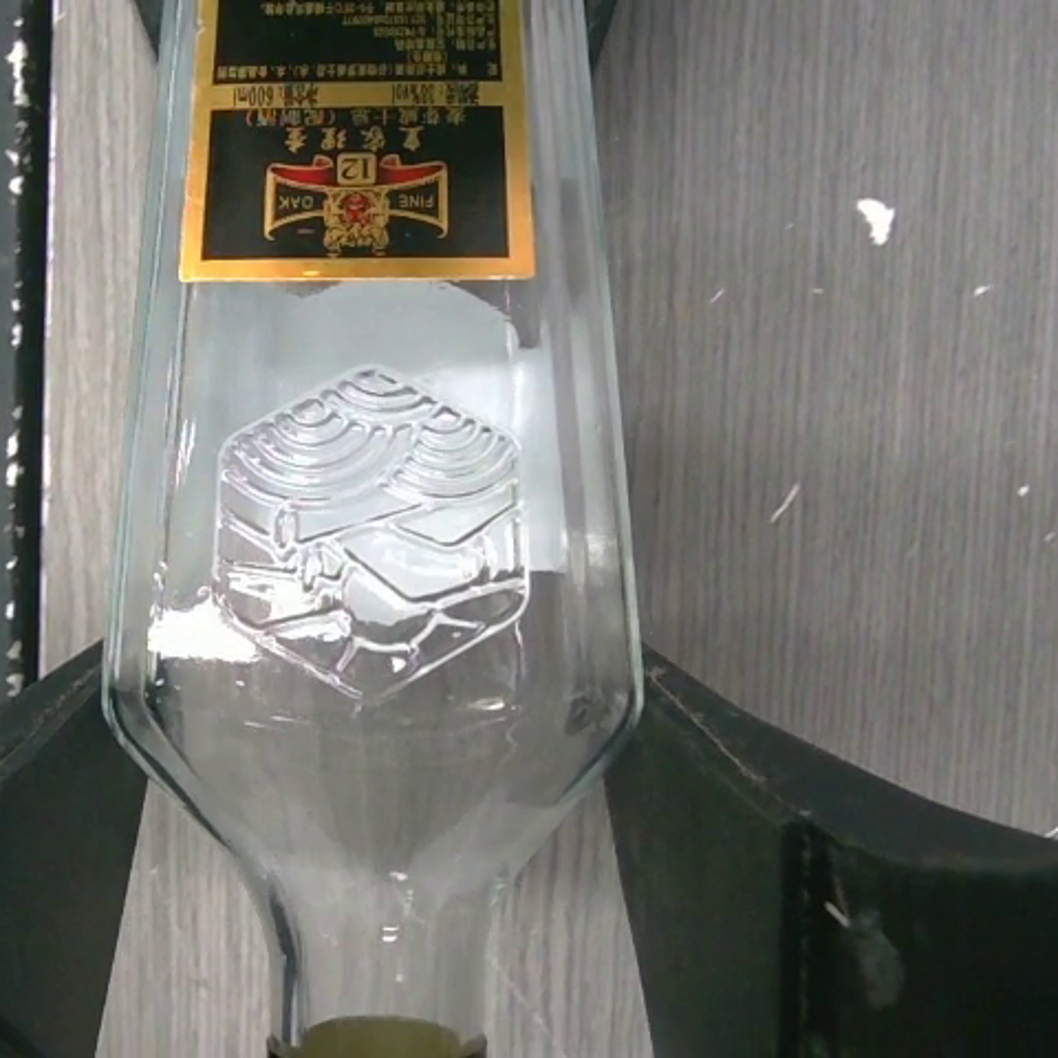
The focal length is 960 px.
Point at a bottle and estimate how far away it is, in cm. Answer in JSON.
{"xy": [373, 688], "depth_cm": 11.1}
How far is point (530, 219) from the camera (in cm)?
12.4
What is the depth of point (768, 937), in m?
0.082
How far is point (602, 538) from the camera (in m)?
0.119
